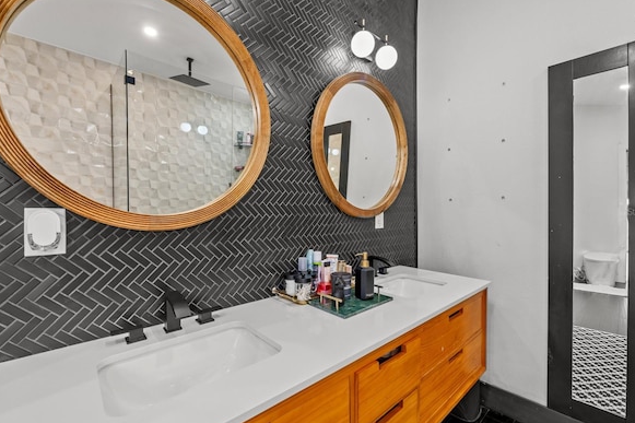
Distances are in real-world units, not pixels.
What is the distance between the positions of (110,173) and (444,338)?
1552mm

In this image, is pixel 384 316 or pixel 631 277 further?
pixel 631 277

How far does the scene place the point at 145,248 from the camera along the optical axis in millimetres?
1154

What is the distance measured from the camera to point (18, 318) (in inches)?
36.4

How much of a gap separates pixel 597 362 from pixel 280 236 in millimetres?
1823

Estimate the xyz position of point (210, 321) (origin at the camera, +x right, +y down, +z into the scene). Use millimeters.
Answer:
(-417, 430, 1210)

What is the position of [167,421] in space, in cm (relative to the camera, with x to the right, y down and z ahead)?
(-32, 45, 67)

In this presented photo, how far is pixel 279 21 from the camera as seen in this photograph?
1.56 metres

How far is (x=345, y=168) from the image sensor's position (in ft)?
6.18

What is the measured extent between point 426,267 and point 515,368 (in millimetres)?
826

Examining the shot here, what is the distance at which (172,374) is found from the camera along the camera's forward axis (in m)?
1.01

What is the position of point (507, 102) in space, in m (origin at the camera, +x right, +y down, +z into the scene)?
(1.22, -0.70, 1.99)

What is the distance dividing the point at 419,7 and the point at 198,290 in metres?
2.63

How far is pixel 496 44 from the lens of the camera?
6.67ft

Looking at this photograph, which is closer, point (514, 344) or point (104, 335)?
point (104, 335)

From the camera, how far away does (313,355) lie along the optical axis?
3.10ft

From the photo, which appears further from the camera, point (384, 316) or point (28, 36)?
point (384, 316)

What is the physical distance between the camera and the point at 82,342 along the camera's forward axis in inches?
40.6

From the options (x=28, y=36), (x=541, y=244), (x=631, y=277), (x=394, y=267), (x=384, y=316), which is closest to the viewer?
(x=28, y=36)

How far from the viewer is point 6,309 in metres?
0.91

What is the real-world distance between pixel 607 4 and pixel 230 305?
2.47 meters

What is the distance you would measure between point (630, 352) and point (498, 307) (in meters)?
0.62

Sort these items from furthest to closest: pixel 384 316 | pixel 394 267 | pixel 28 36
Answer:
1. pixel 394 267
2. pixel 384 316
3. pixel 28 36
